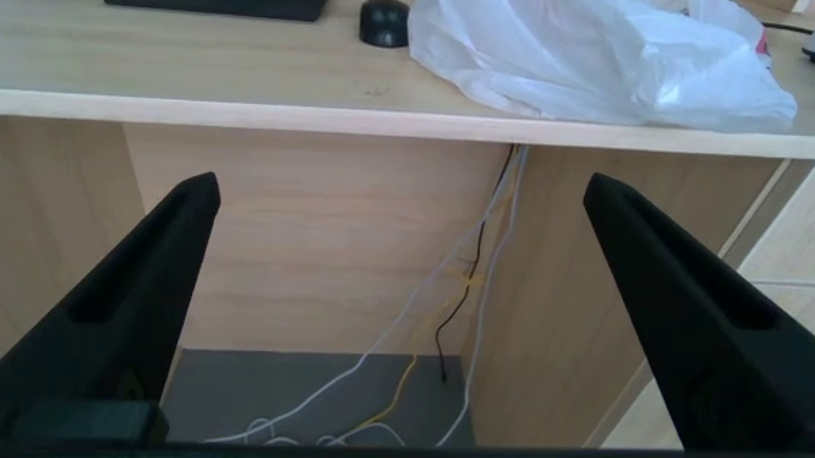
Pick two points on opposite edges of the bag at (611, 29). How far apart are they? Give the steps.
Real span ~ 30.7 cm
Endpoints: (409, 16), (764, 40)
Span in pixels = sqrt((764 - 409)**2 + (40 - 16)**2) = 356 px
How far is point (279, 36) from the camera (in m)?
0.441
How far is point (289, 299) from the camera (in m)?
1.097
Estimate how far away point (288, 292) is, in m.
1.084
